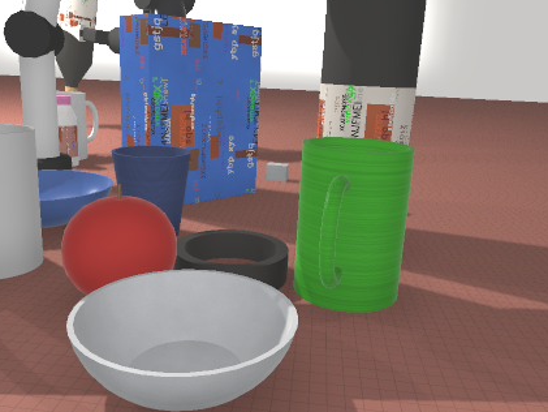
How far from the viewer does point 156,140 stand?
0.58m

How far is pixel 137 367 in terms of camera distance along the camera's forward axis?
27.9cm

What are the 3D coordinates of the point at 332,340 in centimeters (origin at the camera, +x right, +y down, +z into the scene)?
(3.7, 8.6, 32.6)

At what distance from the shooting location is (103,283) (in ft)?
1.08

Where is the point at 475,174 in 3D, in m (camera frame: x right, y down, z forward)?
(0.366, -0.058, 0.938)

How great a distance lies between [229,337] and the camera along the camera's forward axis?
0.31m

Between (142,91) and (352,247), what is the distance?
13.03 inches

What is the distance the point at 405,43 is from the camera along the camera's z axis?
1.425ft

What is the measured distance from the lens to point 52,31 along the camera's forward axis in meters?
0.65

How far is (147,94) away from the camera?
560 millimetres

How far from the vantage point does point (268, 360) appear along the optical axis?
0.23m

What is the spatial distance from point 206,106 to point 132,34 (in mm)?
116

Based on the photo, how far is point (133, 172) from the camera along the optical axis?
0.46 m

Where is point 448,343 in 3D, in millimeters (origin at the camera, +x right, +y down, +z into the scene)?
(112, 88, 332)
